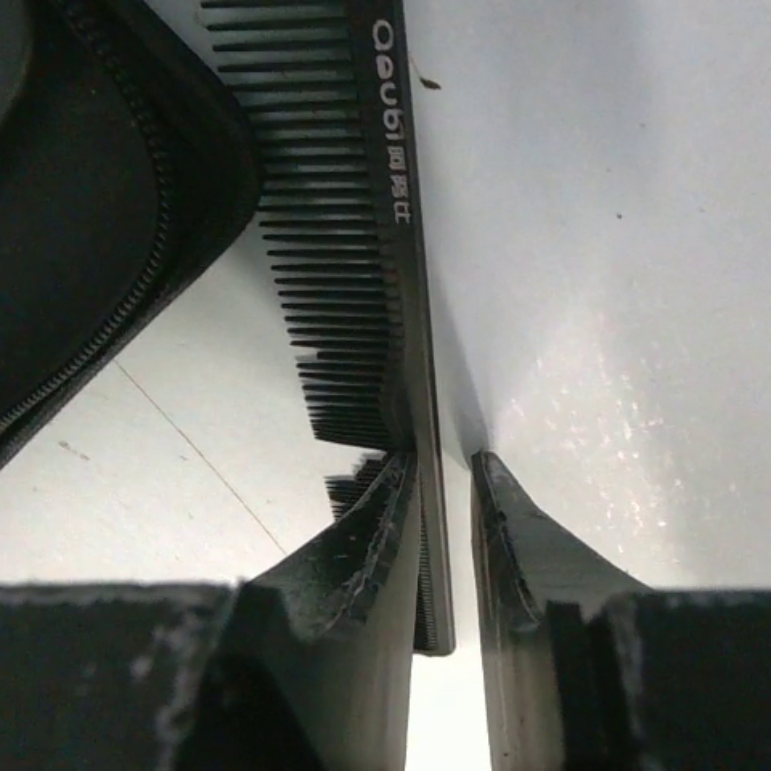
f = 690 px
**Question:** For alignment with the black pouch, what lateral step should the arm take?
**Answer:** 6.9 cm to the left, more or less.

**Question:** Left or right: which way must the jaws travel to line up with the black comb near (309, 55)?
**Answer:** For the black comb near (309, 55), it's left.

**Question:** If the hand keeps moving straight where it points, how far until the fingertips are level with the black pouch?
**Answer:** It's 1.3 cm.

